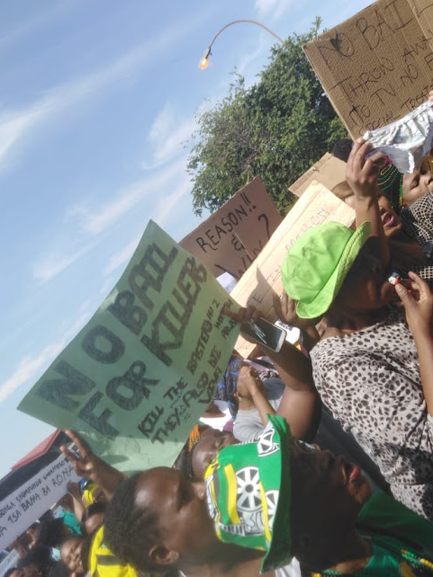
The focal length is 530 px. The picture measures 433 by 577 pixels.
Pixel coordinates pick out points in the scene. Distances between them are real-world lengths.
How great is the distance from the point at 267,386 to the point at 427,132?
1.69 meters

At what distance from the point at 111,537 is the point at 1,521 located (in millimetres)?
3687

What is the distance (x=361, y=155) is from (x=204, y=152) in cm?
2636

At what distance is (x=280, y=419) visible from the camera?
1.64 metres

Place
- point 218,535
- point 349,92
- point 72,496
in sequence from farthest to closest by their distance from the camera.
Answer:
point 72,496, point 349,92, point 218,535

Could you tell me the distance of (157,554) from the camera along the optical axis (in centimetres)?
173

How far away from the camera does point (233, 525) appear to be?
1492 mm

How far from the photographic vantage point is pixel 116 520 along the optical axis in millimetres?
1845

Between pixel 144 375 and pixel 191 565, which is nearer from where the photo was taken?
pixel 191 565

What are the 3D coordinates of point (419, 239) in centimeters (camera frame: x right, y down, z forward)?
(99, -24, 260)

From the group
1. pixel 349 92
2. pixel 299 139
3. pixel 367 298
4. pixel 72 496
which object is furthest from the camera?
pixel 299 139

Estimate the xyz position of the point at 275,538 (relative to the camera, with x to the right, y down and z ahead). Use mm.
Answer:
(159, 673, 1410)

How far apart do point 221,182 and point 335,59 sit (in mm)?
24388

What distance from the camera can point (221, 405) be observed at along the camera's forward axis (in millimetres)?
4236

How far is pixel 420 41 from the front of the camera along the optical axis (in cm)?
298

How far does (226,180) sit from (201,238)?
23.3 meters

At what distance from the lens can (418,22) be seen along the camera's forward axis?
2.94 meters

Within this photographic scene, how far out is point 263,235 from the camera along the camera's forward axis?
4.29 meters

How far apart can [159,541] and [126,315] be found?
2.77ft

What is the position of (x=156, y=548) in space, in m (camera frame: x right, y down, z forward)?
(-0.20, 0.85, 1.73)

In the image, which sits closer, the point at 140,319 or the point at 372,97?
the point at 140,319

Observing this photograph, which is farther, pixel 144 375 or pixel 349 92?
pixel 349 92

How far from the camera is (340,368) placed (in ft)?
6.21
